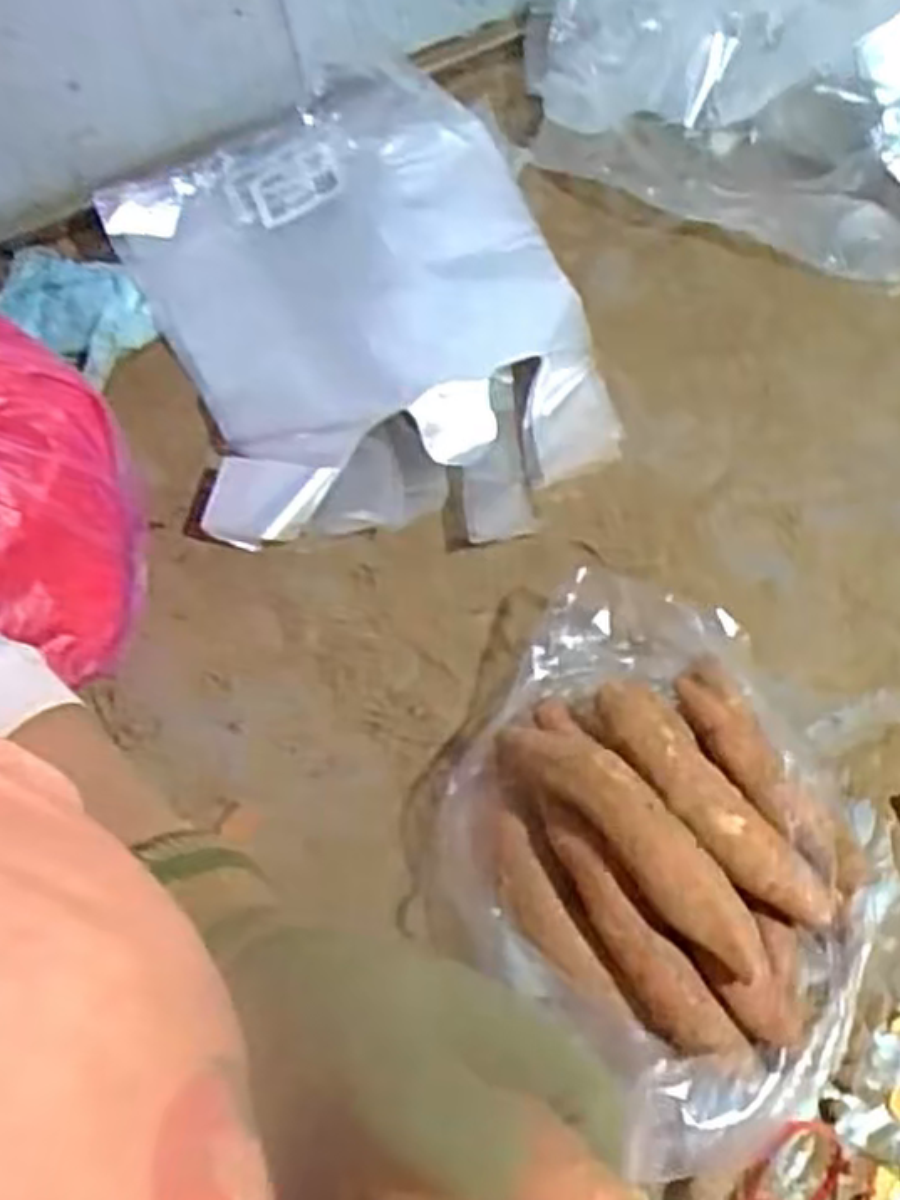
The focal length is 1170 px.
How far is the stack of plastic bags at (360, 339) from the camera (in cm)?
72.6
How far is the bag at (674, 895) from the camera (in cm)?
56.4
